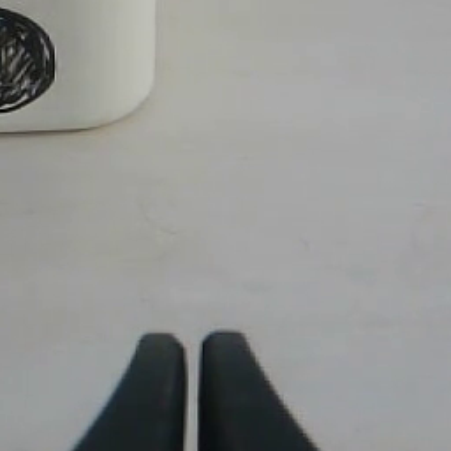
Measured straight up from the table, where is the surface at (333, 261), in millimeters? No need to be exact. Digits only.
0
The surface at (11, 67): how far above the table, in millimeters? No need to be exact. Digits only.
47
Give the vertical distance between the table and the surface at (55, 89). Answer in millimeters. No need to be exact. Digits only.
32
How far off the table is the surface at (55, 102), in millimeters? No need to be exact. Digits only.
23
